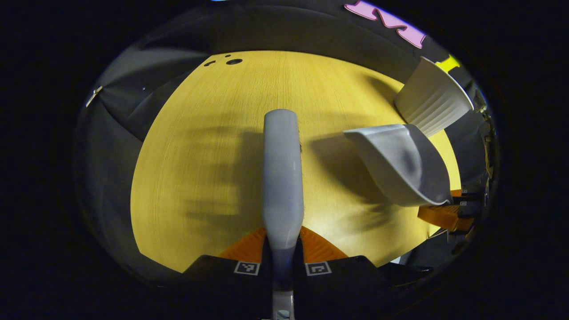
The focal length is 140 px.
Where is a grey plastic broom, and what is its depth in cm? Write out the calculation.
Location: (282, 173)
Endpoints: (262, 214), (303, 214)
Size in pixels = 303 − 262 = 41 px
Real size ≈ 3.2 cm
Distance = focal length × real size / size in pixels = 140 × 3.2 / 41 = 10.9 cm
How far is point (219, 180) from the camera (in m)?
0.193
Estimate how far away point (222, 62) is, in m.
0.333
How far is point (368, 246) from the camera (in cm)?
15.9
